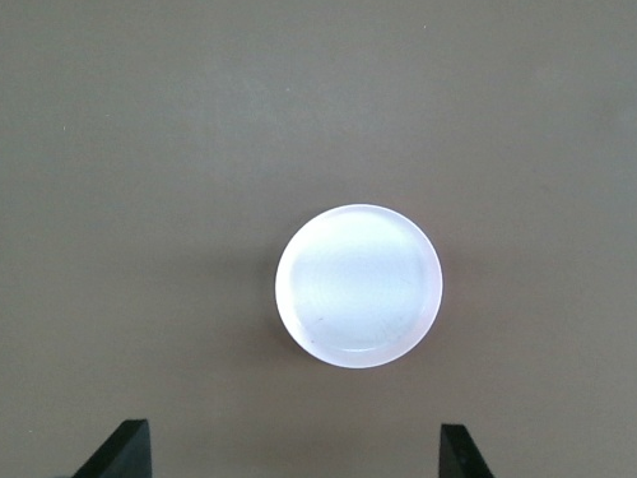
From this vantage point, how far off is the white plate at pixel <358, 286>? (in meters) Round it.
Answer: 0.56
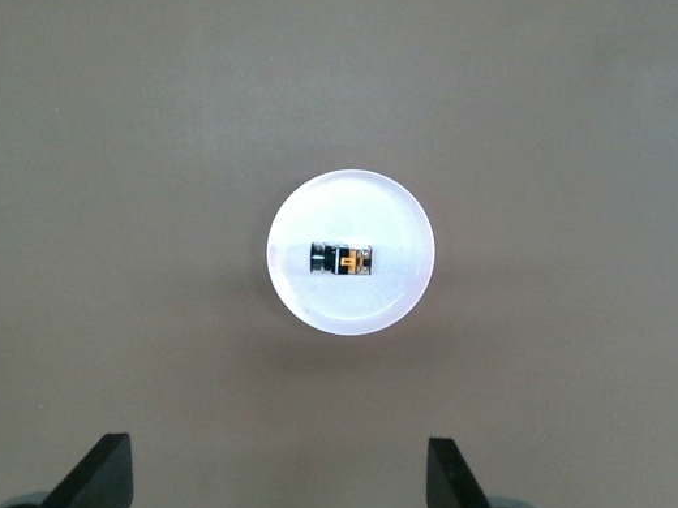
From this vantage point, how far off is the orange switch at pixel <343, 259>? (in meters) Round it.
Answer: 0.56
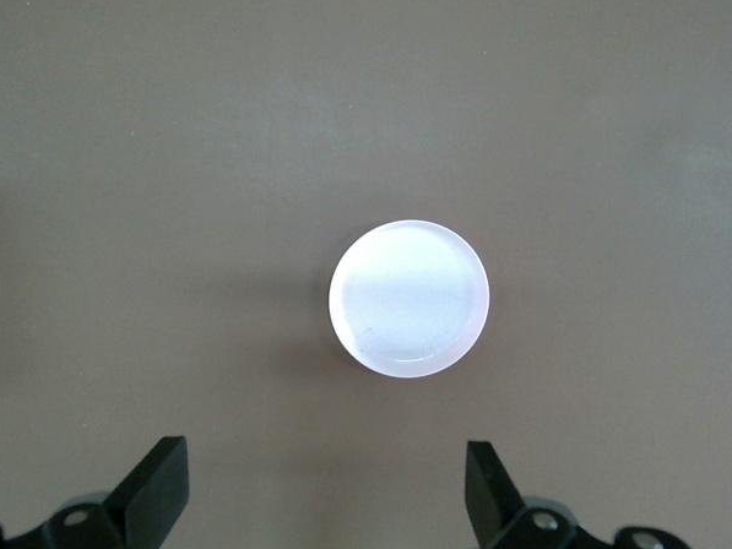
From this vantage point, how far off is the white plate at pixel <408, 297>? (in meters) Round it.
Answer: 0.56
